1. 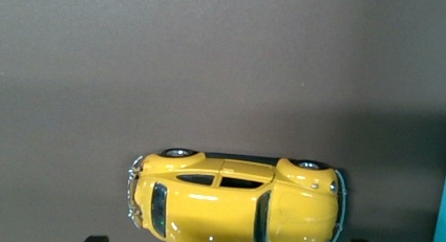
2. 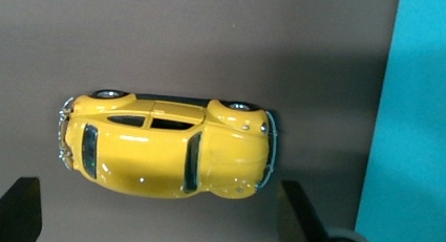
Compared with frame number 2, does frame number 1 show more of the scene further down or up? up
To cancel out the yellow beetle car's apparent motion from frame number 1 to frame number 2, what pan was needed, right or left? left
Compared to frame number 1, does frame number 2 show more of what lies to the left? no
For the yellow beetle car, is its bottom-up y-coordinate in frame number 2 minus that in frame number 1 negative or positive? positive
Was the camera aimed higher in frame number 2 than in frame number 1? no
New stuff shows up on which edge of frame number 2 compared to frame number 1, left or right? right
